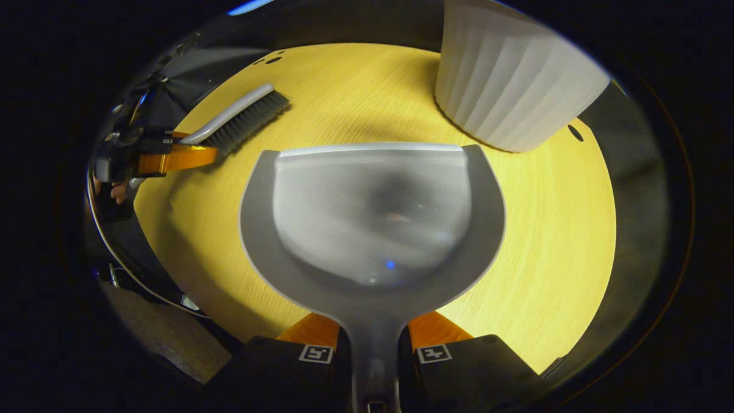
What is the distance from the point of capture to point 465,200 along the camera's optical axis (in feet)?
0.52

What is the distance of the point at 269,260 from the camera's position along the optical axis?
126 mm

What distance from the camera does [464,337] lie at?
0.231ft

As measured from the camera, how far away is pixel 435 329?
83 millimetres

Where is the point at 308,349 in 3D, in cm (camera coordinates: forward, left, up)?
(6.3, 2.7, -7.3)

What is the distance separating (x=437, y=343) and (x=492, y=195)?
125mm

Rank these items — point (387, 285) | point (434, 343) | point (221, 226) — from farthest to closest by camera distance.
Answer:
point (221, 226) → point (387, 285) → point (434, 343)

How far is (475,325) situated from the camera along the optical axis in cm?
15.2

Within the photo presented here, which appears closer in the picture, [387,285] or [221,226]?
[387,285]

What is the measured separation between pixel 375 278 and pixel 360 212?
6.3cm

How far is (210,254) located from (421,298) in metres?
0.26

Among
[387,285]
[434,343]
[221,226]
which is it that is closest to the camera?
[434,343]

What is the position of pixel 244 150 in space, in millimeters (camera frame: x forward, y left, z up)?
(237, 182, 96)

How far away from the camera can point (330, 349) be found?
6.4 centimetres

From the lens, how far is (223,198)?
21.2 centimetres

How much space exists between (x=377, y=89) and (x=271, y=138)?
0.19 meters

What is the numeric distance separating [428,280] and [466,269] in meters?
0.03

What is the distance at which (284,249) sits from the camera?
15.0cm

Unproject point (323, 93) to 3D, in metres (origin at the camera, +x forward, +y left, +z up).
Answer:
(0.274, 0.074, 0.219)

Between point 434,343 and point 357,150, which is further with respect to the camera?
point 357,150

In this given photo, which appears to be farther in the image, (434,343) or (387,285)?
(387,285)

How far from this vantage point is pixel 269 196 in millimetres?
163

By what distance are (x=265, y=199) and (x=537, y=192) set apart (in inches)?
13.03
